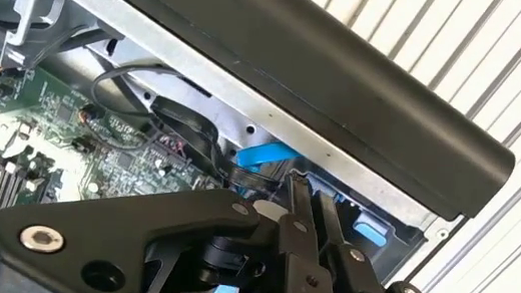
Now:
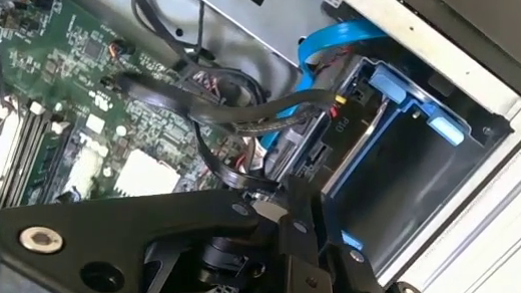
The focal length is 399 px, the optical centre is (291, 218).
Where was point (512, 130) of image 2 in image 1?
[426, 240]
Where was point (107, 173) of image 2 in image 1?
hidden
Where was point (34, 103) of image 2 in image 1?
[9, 163]
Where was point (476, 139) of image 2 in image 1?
[400, 239]
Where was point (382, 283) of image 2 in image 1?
out of view
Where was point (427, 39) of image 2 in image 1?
[343, 164]
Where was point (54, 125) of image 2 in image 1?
[28, 184]
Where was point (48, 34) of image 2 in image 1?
[22, 98]
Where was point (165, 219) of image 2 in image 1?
on the gripper
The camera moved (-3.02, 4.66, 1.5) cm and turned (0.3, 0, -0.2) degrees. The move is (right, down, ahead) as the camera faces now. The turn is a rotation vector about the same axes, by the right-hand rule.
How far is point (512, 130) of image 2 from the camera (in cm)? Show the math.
Match in image 1: (426, 240)
Lens distortion: small
Corrected for the turn = (426, 240) rotated by (-0.3, 0, 0.2) degrees = (426, 243)
Parallax in y = 243 - 130 = 113 px
Pixels from centre = 243 - 218 = 25 px
Depth = (focal length * move down - pixels from centre * move ahead) / parallax = (399 * 4.66 - 25 * 1.5) / 113 = (1859.34 - 37.5) / 113 = 1821.84 / 113 = 16.1 cm
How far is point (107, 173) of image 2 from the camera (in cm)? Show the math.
Match in image 1: hidden, so can't triangulate
Estimated depth ≈ 34.4 cm
